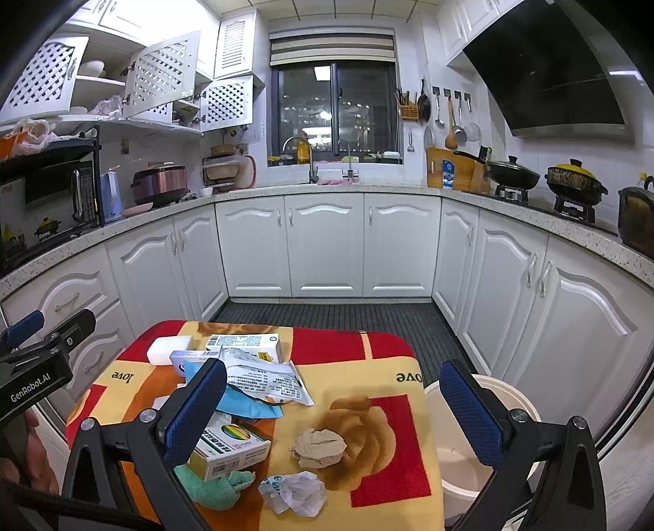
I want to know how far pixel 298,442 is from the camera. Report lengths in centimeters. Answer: I'd estimate 23.3 cm.
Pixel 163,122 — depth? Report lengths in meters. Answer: 0.944 m.
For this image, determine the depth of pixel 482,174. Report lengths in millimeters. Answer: Around 1325 mm.
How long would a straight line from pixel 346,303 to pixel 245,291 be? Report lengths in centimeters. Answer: It comes to 68.6 cm.
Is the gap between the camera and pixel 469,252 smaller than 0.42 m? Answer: Nope.
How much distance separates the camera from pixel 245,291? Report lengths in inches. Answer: Roughly 65.1 in.
